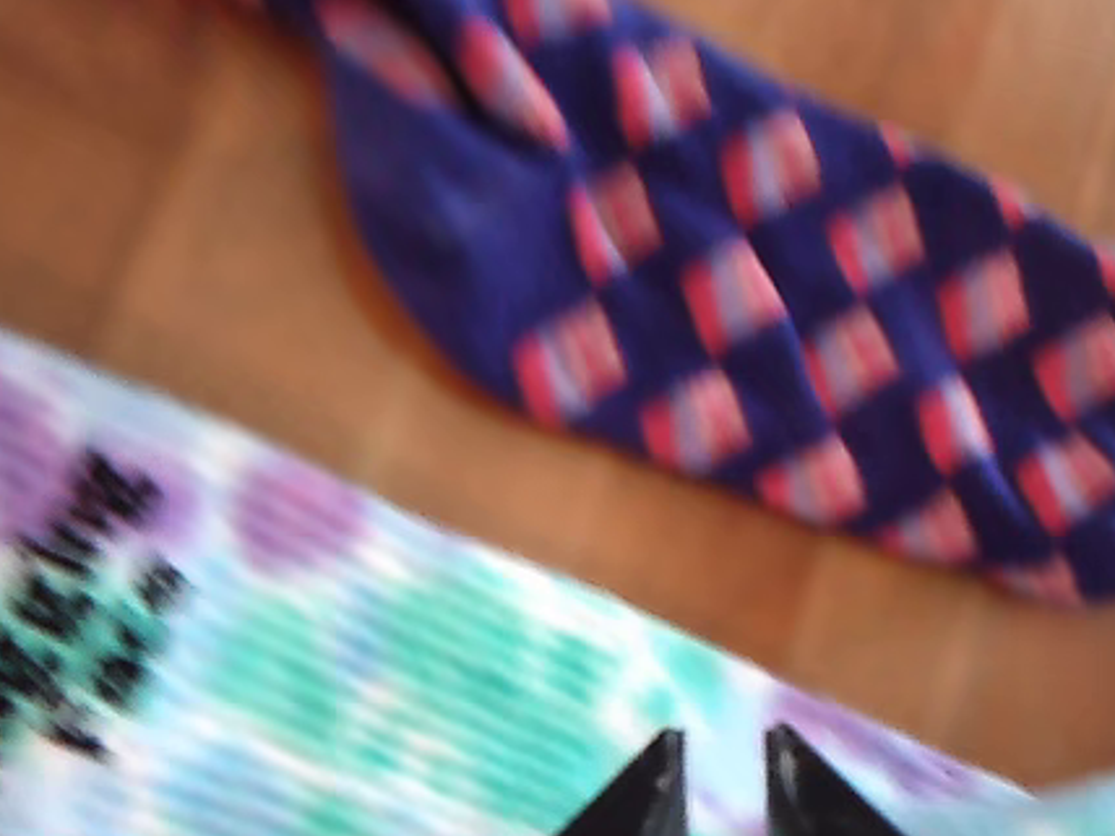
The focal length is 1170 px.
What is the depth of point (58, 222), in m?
0.21
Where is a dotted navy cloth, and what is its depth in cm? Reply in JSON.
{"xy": [717, 274], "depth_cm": 23.1}
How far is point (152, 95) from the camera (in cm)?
21.4
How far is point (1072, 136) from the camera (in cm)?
27.5
